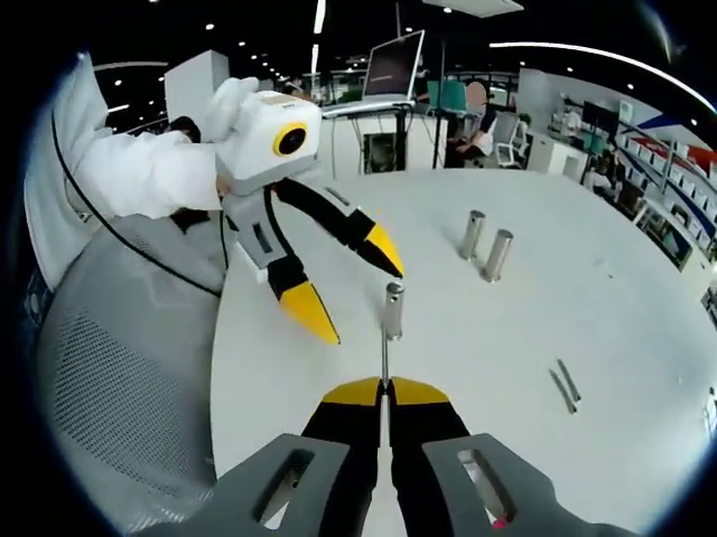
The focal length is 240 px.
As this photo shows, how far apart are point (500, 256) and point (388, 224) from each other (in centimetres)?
18.0

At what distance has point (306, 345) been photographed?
210 millimetres

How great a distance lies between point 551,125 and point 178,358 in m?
5.449

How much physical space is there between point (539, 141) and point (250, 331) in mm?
3676

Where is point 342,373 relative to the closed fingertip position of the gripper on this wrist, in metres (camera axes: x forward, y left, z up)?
(0.064, 0.030, -0.022)

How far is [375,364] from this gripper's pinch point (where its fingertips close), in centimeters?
7.2

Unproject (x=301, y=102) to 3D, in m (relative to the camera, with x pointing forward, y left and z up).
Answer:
(0.122, 0.047, 0.114)

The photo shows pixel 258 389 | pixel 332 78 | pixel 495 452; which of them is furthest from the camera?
pixel 332 78

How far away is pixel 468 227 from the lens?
0.271 m

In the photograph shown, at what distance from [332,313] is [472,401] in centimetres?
15.7

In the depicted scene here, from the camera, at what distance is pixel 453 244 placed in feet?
1.060

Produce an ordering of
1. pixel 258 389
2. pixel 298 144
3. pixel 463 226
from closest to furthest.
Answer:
pixel 298 144, pixel 258 389, pixel 463 226

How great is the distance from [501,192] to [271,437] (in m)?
0.601

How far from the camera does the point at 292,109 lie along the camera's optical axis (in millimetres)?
116

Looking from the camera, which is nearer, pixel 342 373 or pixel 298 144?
pixel 298 144

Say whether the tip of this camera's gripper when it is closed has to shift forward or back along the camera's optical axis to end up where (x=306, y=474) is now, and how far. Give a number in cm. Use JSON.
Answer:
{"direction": "back", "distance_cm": 8.3}

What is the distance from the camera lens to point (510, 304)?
0.238m

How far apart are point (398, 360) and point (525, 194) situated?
546 mm

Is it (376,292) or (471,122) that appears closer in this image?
(376,292)

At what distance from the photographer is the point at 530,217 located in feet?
1.295

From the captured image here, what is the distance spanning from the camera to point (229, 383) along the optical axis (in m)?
0.175

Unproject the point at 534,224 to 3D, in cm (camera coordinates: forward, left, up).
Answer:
(37.7, -31.3, 9.8)

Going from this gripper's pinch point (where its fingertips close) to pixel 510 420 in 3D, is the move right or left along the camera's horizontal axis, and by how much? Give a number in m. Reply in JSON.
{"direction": "right", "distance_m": 0.109}

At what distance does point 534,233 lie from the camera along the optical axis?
351mm

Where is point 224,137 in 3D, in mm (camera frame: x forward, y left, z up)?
(116, 99, 92)

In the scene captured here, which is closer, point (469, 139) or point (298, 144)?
point (298, 144)

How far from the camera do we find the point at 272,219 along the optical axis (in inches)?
6.28
